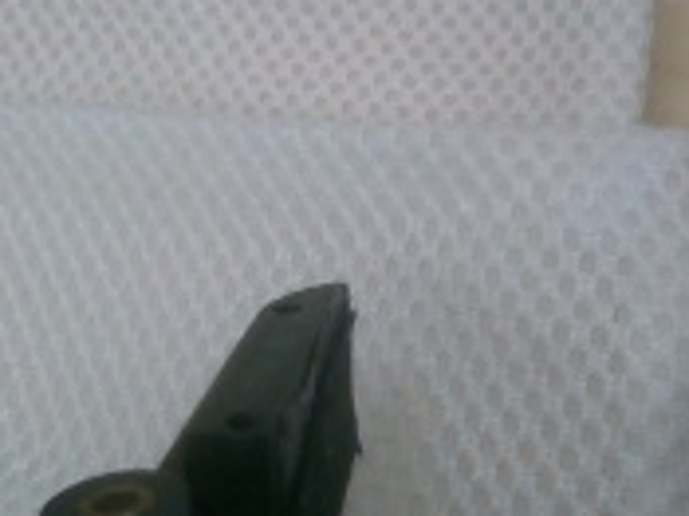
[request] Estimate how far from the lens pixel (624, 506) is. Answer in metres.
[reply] That's 0.092m.
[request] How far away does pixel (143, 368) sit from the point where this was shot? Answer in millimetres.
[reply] Estimated at 130mm.
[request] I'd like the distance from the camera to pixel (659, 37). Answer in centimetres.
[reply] 15.1cm.
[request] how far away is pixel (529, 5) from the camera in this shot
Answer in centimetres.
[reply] 14.9cm from the camera.
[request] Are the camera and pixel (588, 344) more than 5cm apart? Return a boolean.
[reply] True
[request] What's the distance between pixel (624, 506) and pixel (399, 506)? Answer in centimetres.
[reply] It's about 2.6cm.
